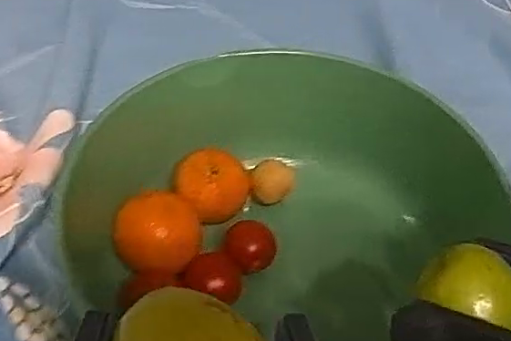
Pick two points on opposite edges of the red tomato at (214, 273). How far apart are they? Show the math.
True size: about 2.8 cm
Endpoints: (190, 264), (241, 284)
Size in pixels = sqrt((241 - 190)^2 + (284 - 264)^2) = 55 px
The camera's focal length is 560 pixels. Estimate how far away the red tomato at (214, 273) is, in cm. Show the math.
Distance = focal length * true size / size in pixels = 560 * 2.8 / 55 = 28.5 cm
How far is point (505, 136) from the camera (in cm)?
38.7
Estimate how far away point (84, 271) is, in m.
0.237
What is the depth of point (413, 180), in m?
0.298
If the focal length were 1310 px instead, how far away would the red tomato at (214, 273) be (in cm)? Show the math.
Distance = focal length * true size / size in pixels = 1310 * 2.8 / 55 = 66.7 cm
